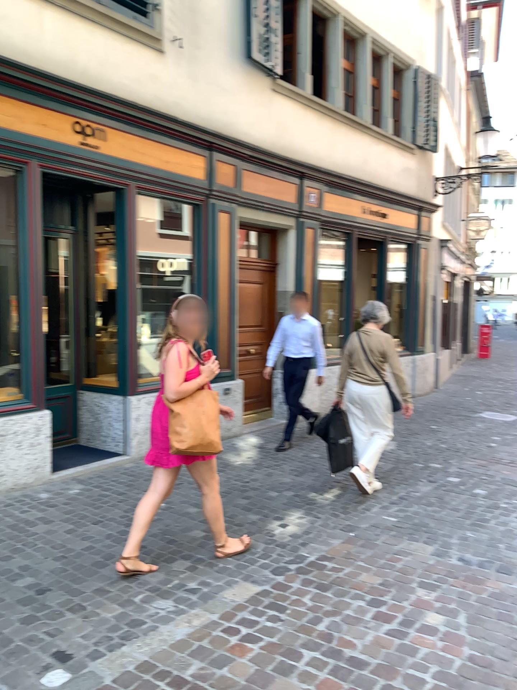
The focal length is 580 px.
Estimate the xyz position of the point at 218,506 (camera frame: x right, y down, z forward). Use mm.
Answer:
(-259, 1020, 3594)

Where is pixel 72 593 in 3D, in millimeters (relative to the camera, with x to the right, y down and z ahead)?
(-1029, 1376, 3174)

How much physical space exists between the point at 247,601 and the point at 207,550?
0.68 m

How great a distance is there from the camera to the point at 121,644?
107 inches

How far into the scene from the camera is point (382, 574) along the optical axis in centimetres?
341

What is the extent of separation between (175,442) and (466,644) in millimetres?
1779

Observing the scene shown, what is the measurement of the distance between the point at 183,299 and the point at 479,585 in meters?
2.38

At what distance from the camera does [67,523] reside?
4.10 m

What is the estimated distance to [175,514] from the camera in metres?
4.31

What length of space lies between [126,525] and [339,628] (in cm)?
184

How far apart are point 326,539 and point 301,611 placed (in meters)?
0.98

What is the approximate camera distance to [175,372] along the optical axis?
133 inches

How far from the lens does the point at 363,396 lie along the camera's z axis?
4.91 metres

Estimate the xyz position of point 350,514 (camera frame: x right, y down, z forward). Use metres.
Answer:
(0.69, 1.31, 4.41)

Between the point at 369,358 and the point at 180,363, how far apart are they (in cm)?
203

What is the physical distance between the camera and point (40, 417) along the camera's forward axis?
498cm

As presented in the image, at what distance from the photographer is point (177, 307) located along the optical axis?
348 cm

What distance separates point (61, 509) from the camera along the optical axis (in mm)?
4340
